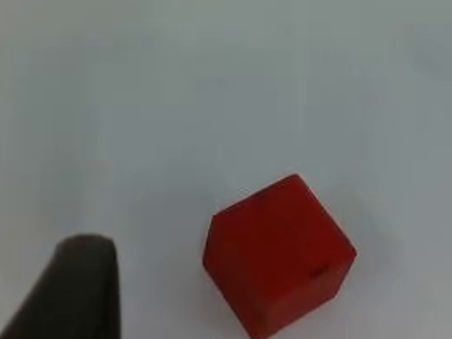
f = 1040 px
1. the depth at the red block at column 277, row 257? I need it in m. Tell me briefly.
In camera coordinates, the red block at column 277, row 257 has a depth of 0.487 m.
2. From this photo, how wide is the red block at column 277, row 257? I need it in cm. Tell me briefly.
The real-world width of the red block at column 277, row 257 is close to 6.8 cm.
